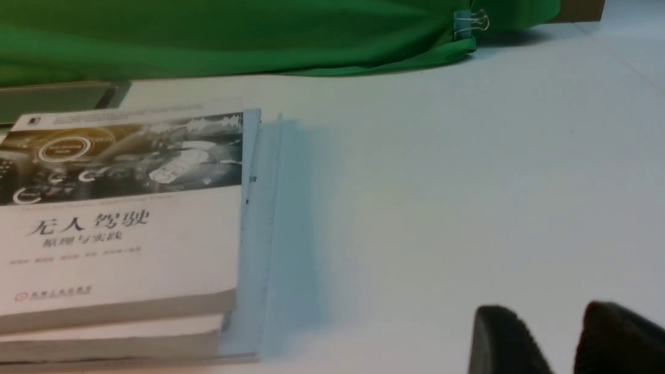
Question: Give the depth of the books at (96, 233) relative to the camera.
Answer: Relative to the camera, the books at (96, 233) sits at a depth of 31.2 cm.

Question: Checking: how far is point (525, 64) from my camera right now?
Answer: Point (525, 64) is at a depth of 52.5 cm.

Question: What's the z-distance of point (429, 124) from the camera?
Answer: Seen from the camera, point (429, 124) lies at a depth of 44.9 cm.

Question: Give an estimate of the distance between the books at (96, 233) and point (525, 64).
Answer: As the crow flies, the books at (96, 233) to point (525, 64) is 40.6 cm.

